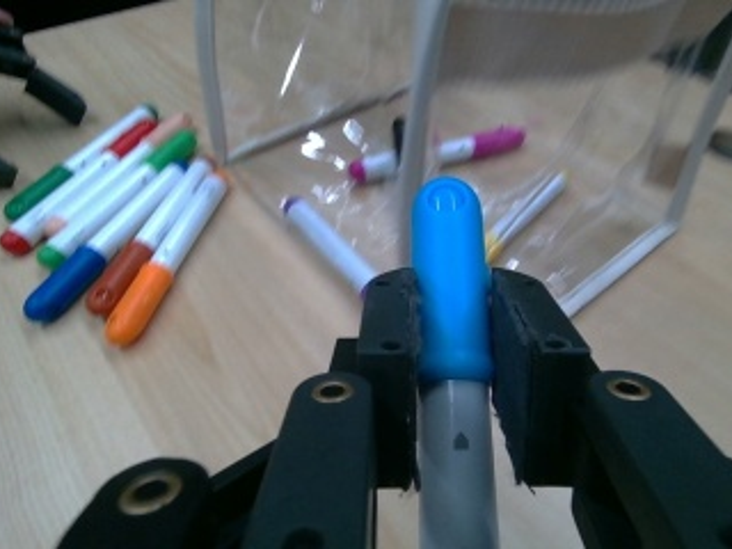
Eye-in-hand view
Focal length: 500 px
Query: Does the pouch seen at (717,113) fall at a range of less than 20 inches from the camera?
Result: Yes.
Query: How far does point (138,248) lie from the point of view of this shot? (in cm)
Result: 28.6 centimetres.
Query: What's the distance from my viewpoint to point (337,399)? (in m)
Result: 0.071 metres.
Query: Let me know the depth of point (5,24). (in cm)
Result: 37.7 centimetres.
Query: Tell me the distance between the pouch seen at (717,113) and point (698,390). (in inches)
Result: 5.7 inches.
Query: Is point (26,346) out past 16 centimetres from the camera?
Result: Yes.
